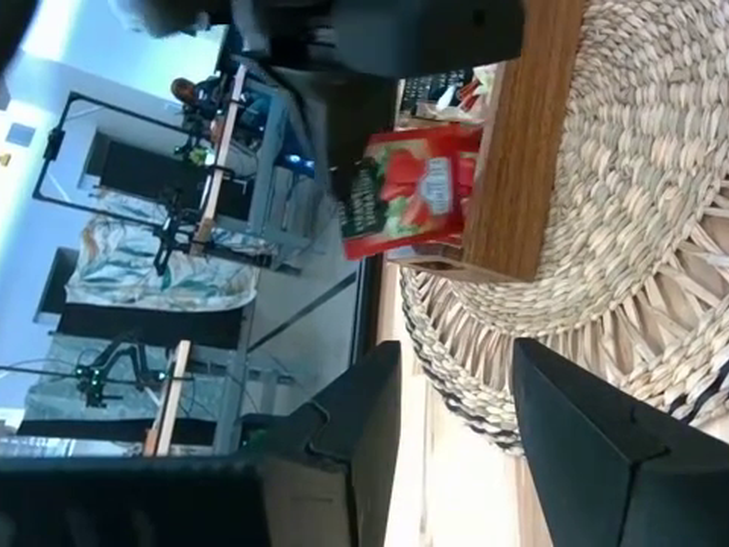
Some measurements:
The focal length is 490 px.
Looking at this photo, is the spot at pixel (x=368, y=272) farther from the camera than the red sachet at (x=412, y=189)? Yep.
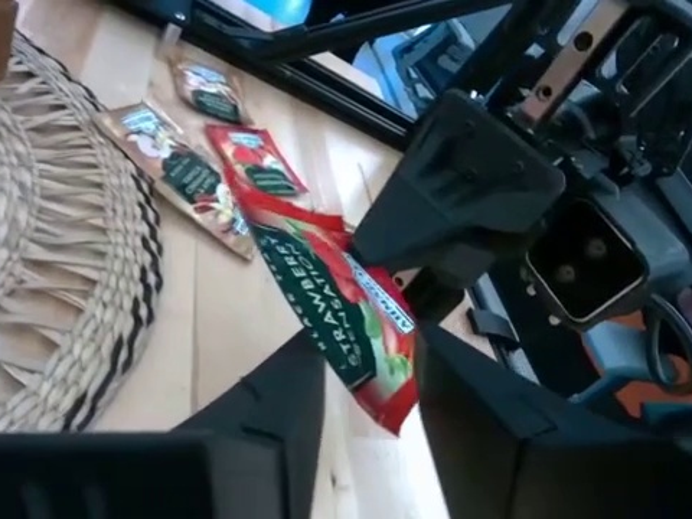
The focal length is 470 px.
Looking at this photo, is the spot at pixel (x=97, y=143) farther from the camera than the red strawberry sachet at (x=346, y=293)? Yep.
